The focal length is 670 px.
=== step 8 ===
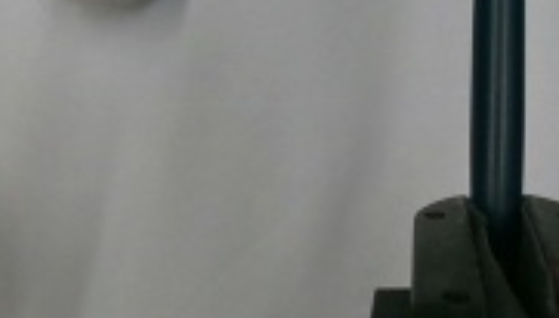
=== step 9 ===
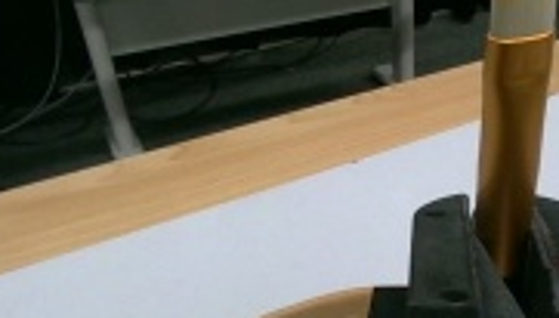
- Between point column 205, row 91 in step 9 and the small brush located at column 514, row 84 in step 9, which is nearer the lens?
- the small brush located at column 514, row 84 in step 9
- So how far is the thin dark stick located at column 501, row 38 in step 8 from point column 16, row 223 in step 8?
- approximately 14.8 centimeters
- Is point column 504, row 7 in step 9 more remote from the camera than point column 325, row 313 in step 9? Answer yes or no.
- no
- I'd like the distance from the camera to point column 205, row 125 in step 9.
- approximately 183.1 centimeters
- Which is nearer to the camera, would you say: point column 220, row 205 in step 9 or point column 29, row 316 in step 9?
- point column 29, row 316 in step 9
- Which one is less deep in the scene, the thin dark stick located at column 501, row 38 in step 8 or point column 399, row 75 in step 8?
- the thin dark stick located at column 501, row 38 in step 8
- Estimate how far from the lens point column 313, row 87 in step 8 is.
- approximately 17.5 centimeters
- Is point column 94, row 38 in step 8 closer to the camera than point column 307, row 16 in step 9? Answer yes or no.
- yes
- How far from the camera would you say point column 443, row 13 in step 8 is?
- approximately 16.6 centimeters
